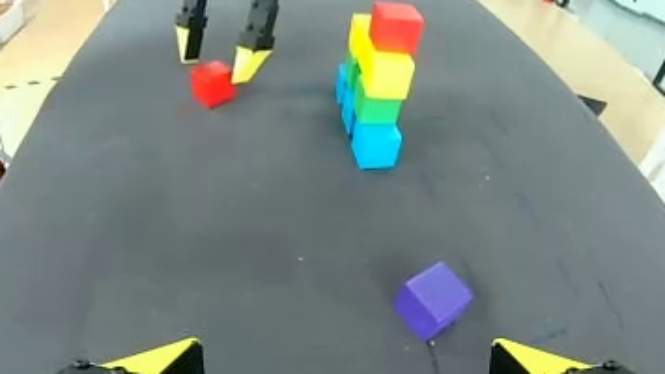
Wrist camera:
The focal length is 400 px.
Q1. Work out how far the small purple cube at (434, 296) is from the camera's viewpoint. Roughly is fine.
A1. roughly 0.21 m

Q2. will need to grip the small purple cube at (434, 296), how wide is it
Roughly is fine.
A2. roughly 0.04 m

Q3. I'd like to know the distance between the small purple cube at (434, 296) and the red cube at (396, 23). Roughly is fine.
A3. roughly 0.18 m

